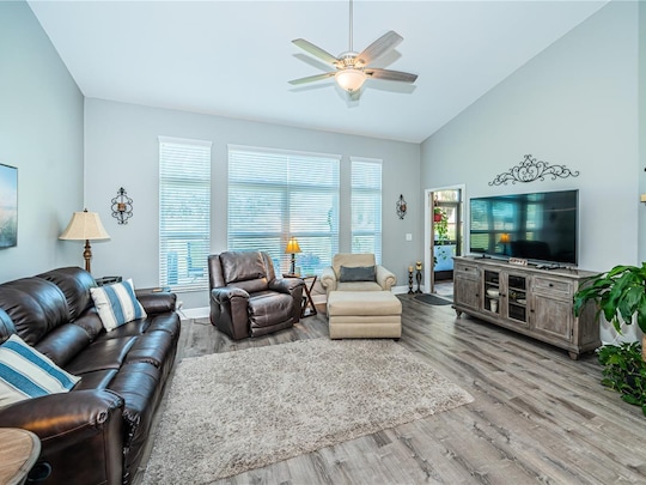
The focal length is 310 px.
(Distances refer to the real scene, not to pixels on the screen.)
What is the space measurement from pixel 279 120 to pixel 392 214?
8.81 feet

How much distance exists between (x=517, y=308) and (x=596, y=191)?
158cm

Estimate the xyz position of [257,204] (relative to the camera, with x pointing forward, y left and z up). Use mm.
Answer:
(5122, 1020, 616)

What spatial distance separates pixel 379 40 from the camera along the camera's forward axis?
2.27 meters

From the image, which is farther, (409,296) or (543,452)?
(409,296)

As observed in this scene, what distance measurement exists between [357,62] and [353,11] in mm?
914

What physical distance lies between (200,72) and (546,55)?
4.25 meters

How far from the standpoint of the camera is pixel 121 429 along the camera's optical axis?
1587mm

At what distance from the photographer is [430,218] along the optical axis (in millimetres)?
6080

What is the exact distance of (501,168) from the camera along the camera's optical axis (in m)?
4.42

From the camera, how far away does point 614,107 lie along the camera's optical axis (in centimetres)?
307

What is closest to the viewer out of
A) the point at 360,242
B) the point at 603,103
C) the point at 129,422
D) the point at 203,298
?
the point at 129,422

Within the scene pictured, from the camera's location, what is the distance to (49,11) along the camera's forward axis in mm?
3009

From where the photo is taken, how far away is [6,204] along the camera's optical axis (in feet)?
8.53

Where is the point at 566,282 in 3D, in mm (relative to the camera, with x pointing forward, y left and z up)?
(3104, -2542, -409)

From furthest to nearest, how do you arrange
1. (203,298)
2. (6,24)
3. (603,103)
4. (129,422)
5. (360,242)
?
1. (360,242)
2. (203,298)
3. (603,103)
4. (6,24)
5. (129,422)

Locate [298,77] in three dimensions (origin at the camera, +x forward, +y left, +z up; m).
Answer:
(4.01, 0.29, 2.09)

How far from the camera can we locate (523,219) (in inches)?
149

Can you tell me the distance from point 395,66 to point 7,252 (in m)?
4.27

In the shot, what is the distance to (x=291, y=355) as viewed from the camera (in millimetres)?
3371

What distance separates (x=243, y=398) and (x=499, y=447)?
1.87 meters

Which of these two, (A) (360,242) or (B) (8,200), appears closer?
(B) (8,200)
